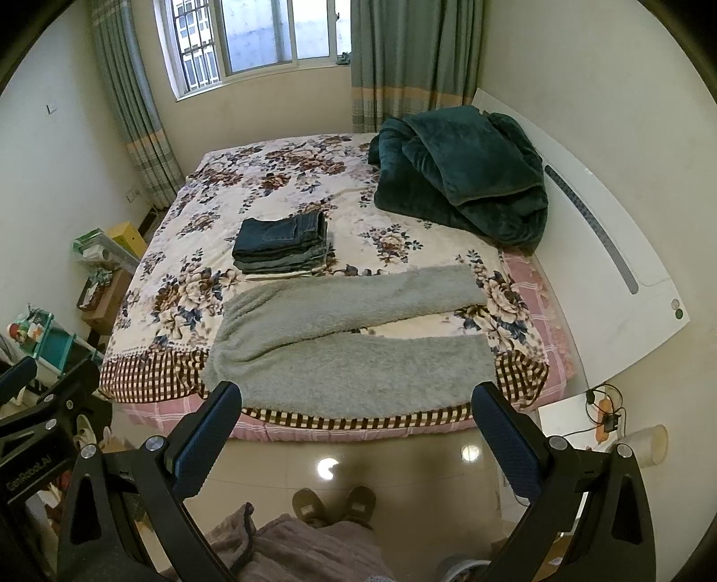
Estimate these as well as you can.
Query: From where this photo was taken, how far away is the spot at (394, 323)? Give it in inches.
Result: approximately 34.1 inches
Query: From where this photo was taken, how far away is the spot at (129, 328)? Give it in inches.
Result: approximately 33.3 inches
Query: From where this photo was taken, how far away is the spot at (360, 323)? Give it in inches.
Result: approximately 33.6 inches
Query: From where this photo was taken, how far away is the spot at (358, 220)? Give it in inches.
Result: approximately 44.9 inches
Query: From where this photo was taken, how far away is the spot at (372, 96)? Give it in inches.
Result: approximately 59.7 inches
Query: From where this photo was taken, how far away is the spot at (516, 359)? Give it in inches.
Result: approximately 30.3 inches
